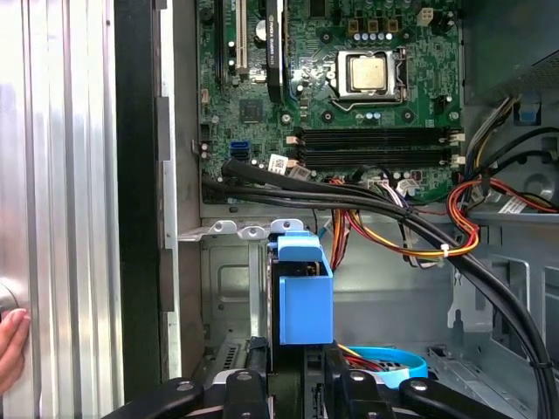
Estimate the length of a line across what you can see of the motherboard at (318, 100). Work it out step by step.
True size ≈ 24.3 cm
Opposite edges: (200, 100), (459, 100)
Size in the image = 459 − 200 = 259 px
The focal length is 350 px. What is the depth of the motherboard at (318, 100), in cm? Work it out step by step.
Distance = focal length × true size ÷ size in the image = 350 × 24.3 ÷ 259 = 32.8 cm
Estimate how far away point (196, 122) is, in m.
0.32
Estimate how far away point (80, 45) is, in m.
0.34
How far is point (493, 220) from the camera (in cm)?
27.7
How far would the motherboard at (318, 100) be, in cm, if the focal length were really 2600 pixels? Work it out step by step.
Distance = focal length × true size ÷ size in the image = 2600 × 24.3 ÷ 259 = 243.9 cm
